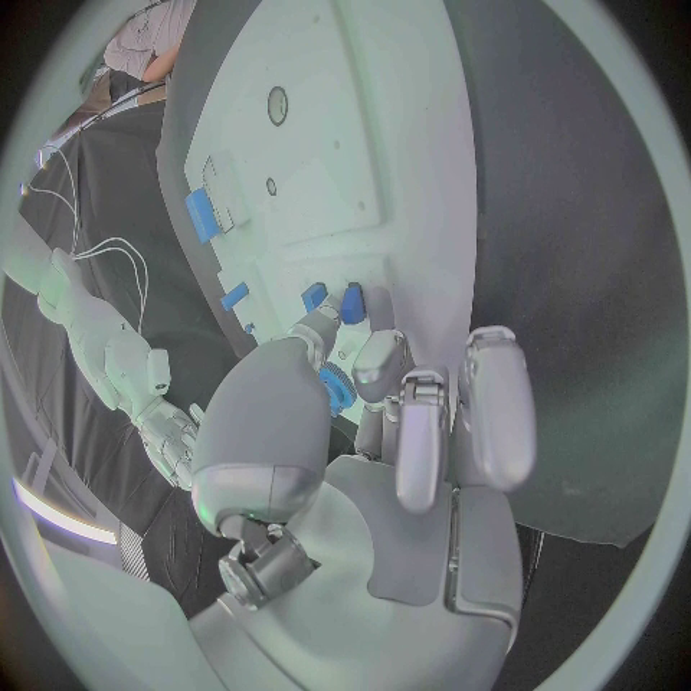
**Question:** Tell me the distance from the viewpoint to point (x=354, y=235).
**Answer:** about 11.9 cm

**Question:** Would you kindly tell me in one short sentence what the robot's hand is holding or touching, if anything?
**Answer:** Its fingers appear to be at a small blue part on the pale board.

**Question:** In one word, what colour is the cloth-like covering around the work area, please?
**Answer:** Black

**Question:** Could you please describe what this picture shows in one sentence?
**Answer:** A robot hand is reaching over a pale board with several blue parts and a blue gear on it, while another robotic arm is visible to the left.

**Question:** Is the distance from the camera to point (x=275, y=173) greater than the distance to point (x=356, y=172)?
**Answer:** yes

